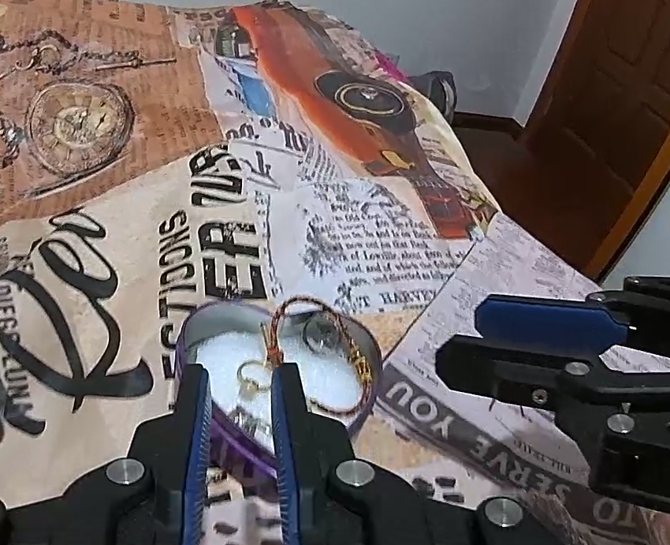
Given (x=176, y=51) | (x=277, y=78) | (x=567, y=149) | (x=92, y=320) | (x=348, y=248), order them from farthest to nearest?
(x=567, y=149)
(x=277, y=78)
(x=176, y=51)
(x=348, y=248)
(x=92, y=320)

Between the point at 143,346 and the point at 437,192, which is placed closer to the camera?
the point at 143,346

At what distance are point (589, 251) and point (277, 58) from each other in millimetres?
1491

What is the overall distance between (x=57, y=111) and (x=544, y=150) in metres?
2.126

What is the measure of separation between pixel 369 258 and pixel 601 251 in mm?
1174

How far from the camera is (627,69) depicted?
160.4 cm

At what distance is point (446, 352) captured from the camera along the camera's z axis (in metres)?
0.152

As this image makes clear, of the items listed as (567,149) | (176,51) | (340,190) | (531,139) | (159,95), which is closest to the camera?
(340,190)

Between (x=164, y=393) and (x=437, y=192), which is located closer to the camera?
(x=164, y=393)

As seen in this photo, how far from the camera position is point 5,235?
14.11 inches

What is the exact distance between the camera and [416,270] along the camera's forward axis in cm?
35.5

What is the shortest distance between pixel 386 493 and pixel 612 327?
117 mm

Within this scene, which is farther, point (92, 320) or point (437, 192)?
point (437, 192)

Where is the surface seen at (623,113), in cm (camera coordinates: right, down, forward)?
(122.6, -62.6, 167.7)

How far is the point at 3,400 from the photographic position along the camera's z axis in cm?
20.3

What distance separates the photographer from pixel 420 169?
0.634 m

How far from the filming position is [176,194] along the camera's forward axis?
1.118 ft

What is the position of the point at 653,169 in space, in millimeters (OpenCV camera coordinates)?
(860, -253, 1065)

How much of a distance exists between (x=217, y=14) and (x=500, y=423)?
77.2 centimetres

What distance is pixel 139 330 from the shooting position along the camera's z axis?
25.3 centimetres

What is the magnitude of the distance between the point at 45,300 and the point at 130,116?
31.3 cm

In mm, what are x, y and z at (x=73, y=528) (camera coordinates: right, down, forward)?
(-38, 40, 59)

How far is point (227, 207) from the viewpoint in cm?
33.1
